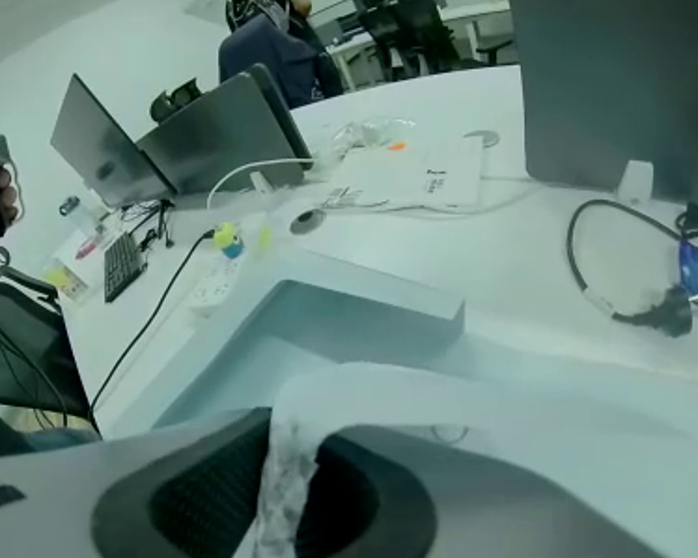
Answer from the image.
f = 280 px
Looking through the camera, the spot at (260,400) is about 28 cm away.
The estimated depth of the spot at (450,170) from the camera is 43 cm.
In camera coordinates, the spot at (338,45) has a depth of 241 cm.
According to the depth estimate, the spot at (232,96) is 43 cm from the camera.
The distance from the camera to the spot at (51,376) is 48 cm.
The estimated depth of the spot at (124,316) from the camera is 48 cm.
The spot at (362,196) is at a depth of 45 cm.
